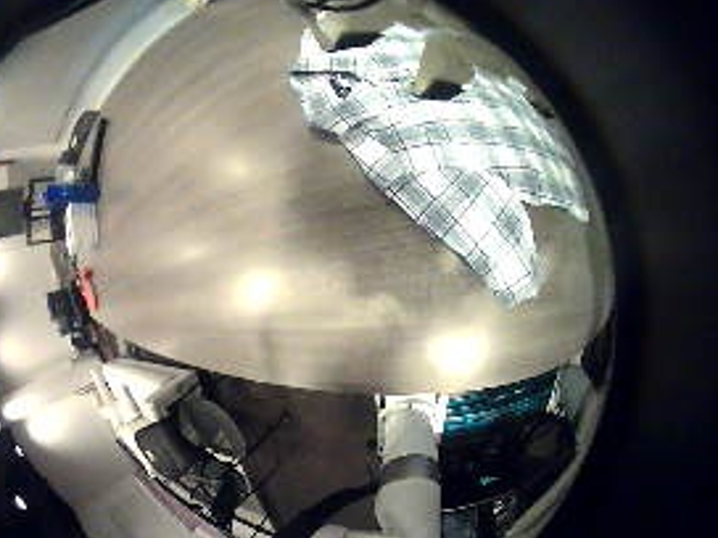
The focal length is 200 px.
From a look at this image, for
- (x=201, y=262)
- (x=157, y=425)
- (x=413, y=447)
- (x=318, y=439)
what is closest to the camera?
(x=413, y=447)

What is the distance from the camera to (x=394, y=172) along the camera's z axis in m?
0.220

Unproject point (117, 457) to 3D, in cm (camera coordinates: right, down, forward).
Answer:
(-346.0, 309.0, 45.6)

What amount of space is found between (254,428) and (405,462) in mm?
1604

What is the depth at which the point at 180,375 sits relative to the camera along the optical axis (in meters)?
0.886

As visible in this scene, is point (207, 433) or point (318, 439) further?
point (318, 439)

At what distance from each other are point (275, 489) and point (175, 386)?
5.568 feet

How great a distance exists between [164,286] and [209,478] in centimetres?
162.3

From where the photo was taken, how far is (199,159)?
249mm

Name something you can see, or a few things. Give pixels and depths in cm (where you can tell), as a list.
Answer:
- checked shirt [436, 143]
- wooden table [238, 222]: 25.3 cm

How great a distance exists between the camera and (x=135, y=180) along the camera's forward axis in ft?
0.850

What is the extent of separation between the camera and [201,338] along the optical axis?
10.69 inches

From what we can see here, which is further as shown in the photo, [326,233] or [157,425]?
[157,425]

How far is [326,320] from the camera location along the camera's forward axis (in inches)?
10.02

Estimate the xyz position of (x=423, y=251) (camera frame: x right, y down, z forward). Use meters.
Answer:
(0.075, -0.021, 0.243)

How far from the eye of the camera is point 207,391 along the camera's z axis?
1.119m

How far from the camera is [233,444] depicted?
0.669 meters

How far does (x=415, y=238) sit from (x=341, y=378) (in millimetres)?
204
